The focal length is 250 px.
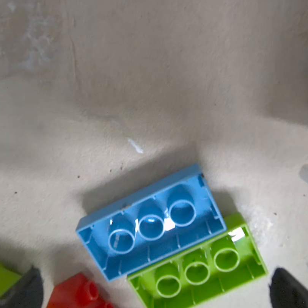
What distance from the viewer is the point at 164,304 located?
14.0 centimetres

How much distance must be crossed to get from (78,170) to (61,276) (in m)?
0.062

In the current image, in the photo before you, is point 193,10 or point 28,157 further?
point 28,157

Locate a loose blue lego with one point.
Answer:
(151,221)

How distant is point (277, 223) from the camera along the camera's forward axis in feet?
0.452

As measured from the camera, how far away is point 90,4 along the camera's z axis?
0.333ft

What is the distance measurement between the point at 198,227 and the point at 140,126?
2.11 inches

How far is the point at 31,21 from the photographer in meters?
0.103

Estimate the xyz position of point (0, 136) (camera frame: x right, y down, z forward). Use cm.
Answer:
(-7.2, -0.8, 12.0)

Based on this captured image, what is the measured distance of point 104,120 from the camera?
0.118 m

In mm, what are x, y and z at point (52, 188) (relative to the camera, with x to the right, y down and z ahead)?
(-51, 16, 129)

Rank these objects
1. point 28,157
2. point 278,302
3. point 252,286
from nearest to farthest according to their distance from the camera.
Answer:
point 278,302 < point 28,157 < point 252,286

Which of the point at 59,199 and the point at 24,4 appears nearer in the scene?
the point at 24,4

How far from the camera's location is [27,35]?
4.13 inches

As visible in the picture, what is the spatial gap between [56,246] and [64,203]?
2.5cm

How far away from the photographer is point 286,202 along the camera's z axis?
0.438 ft

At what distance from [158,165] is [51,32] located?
2.86 inches

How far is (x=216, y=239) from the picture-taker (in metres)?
0.124
